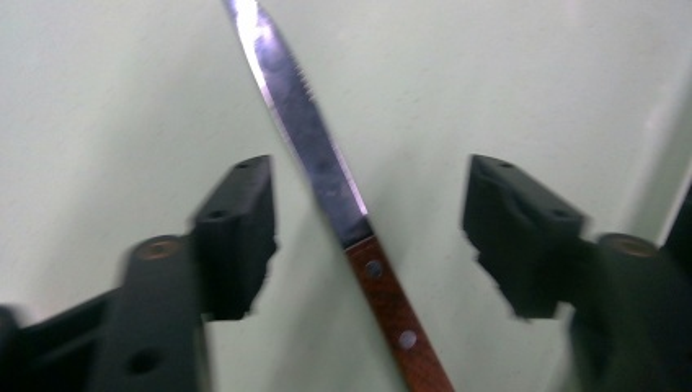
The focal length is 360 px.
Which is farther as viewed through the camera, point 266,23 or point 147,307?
point 266,23

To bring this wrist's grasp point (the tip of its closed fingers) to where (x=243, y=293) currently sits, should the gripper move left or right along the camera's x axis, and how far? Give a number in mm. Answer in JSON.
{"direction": "left", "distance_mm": 31}

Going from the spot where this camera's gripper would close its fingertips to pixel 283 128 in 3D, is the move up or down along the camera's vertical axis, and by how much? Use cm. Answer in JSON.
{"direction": "up", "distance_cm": 2.7}

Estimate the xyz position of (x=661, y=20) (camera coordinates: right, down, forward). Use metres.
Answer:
(0.129, -0.072, 0.144)

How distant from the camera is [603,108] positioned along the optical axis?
0.14 metres

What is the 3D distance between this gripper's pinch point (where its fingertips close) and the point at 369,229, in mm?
23

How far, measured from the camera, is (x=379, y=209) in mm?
133

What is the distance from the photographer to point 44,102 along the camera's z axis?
0.12m

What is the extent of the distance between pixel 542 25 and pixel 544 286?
11.4 centimetres

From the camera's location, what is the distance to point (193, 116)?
127 millimetres

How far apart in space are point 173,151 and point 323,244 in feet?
0.21

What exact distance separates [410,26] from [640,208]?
0.382 ft

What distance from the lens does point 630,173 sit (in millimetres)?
142

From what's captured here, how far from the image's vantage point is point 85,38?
0.12 metres

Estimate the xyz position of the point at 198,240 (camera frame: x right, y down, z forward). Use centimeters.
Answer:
(-3.0, 0.9, 7.2)

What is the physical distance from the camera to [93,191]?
0.404 ft

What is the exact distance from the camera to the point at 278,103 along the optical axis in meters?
0.13

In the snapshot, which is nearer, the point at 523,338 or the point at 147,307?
the point at 147,307

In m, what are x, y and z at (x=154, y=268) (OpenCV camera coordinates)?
(-0.036, 0.014, 0.066)

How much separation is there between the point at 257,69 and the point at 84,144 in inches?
2.59

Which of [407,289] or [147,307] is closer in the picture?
[147,307]

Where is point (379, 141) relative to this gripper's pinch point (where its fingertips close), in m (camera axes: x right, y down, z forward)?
(0.003, -0.023, 0.021)

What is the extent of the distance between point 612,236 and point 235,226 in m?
0.08

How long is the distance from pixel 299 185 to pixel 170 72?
0.06 m

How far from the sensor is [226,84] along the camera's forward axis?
0.419 feet
